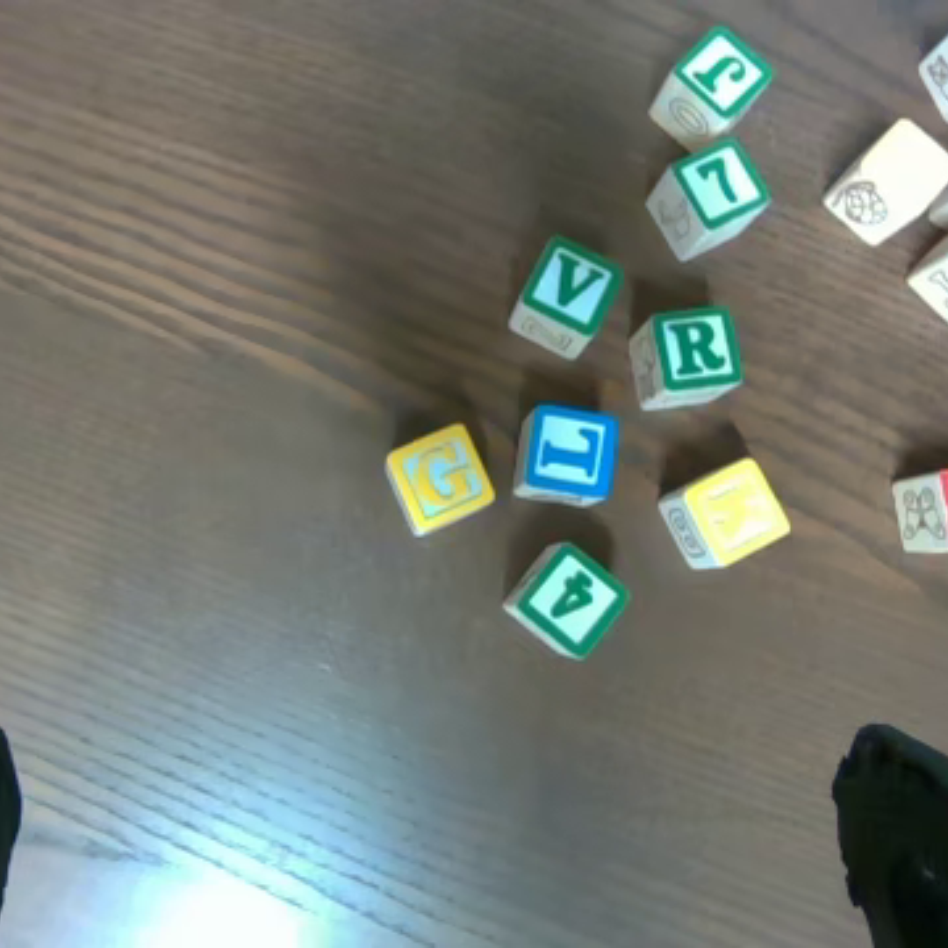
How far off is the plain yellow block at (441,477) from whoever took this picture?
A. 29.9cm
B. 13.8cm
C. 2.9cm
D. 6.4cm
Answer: A
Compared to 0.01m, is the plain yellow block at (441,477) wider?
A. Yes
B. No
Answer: A
